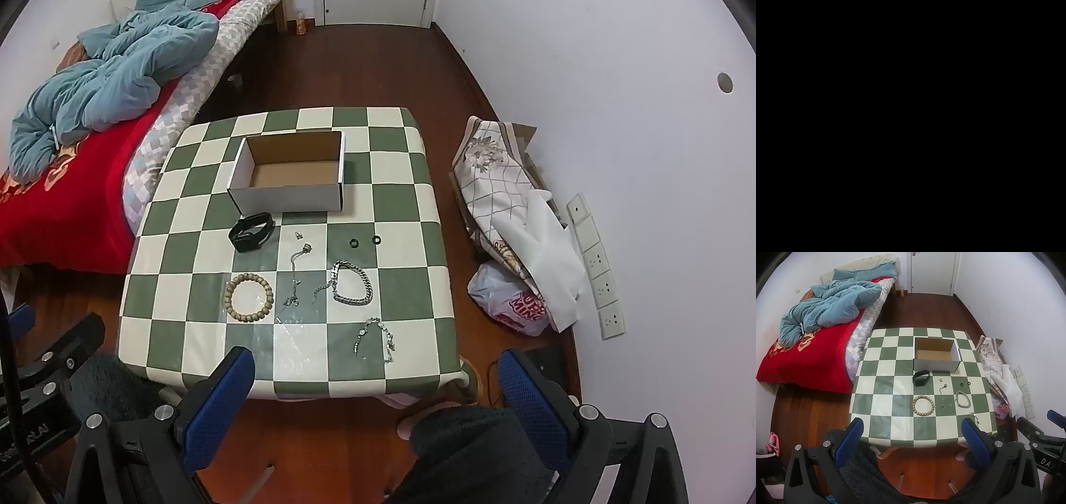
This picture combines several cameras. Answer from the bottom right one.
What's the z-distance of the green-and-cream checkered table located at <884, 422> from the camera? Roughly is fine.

Its depth is about 0.38 m.

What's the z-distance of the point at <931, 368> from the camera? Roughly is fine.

Its depth is about 0.46 m.

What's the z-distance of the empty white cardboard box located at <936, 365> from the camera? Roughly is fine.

Its depth is about 0.44 m.

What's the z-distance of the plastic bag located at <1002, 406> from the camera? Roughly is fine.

Its depth is about 0.66 m.

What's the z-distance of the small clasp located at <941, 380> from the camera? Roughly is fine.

Its depth is about 0.46 m.

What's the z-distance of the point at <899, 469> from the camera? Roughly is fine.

Its depth is about 0.64 m.

